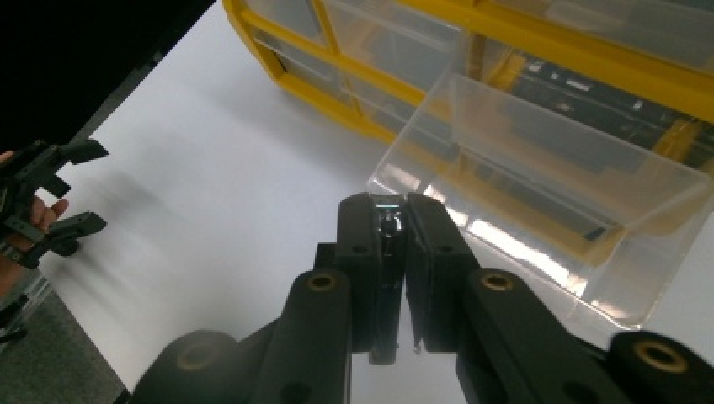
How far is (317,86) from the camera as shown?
408mm

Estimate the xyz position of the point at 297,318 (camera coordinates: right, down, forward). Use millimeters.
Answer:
(-10, 19, 60)

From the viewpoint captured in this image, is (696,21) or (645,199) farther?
(645,199)

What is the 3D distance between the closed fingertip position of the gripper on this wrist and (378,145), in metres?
0.293

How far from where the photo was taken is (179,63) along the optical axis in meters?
0.516

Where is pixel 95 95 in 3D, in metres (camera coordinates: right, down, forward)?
(-0.584, -0.238, 0.811)

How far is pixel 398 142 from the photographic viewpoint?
0.569 feet

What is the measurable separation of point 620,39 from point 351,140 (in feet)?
0.946

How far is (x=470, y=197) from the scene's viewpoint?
350 millimetres

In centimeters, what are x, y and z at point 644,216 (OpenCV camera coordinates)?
(14.8, 0.8, 18.6)

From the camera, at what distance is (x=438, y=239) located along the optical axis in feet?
0.264

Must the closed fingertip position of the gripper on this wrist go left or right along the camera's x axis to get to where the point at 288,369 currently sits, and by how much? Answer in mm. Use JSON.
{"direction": "left", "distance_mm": 18}

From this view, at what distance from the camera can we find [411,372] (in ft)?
1.034

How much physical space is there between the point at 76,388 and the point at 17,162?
1227mm

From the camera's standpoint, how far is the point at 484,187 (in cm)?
33.6

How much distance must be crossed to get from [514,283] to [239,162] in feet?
1.330

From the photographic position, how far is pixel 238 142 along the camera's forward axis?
444 mm

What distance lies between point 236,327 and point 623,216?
1.102ft

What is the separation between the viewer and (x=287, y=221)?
1.286ft

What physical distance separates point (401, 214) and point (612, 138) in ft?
0.375

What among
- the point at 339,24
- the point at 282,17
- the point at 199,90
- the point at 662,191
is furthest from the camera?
the point at 199,90

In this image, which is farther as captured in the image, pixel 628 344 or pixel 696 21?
pixel 696 21

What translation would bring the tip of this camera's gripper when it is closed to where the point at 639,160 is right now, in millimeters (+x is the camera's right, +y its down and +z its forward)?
(111, -24, 42)

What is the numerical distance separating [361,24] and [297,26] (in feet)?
0.281

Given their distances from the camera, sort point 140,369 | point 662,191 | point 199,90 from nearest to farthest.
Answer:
point 662,191 → point 140,369 → point 199,90

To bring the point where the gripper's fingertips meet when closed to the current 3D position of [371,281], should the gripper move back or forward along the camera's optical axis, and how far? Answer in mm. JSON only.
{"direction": "back", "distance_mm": 35}

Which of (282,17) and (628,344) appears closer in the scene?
(628,344)
